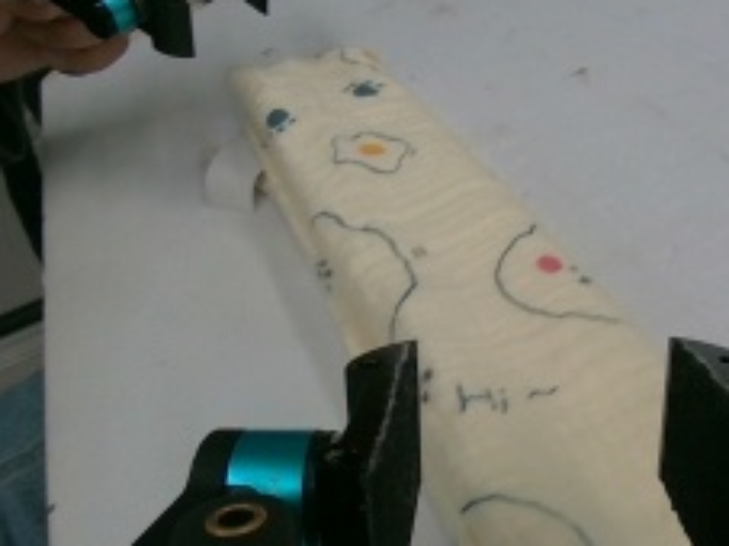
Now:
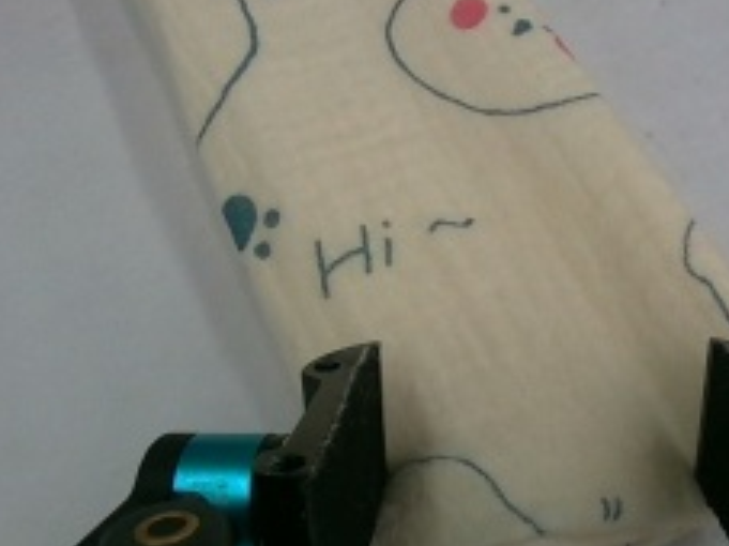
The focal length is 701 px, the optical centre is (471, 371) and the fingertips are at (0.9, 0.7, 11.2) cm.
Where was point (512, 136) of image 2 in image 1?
[579, 335]
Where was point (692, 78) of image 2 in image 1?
[700, 302]
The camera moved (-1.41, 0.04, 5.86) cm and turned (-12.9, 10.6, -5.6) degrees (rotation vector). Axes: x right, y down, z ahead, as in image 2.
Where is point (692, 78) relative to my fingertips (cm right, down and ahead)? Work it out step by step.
Same point in image 1: (700, 302)
Lens distortion: small
Without the rotation = (700, 302) rotated by (12.9, -10.6, 5.6) degrees = (583, 160)
Shift in x = 583 - 692 = -109 px
Pixels from centre = 583 - 471 = 112 px
Depth = (focal length * move right - pixels from centre * move ahead) / shift = (701 * (-1.41) - 112 * 5.86) / (-109) = (-988.41 - 656.32) / (-109) = -1644.73 / (-109) = 15.1 cm
Right of the camera = (x - centre x) * depth / focal length = (692 - 471) * 15.1 / 701 = 4.8 cm
Down from the camera = (y - centre y) * depth / focal length = (78 - 371) * 15.1 / 701 = -6.3 cm
Offset = (right, down, depth) - fingertips = (4.8, -6.3, 15.1) - (0.9, 0.7, 11.2) = (3.9, -7.0, 3.9) cm
Between the fingers? no
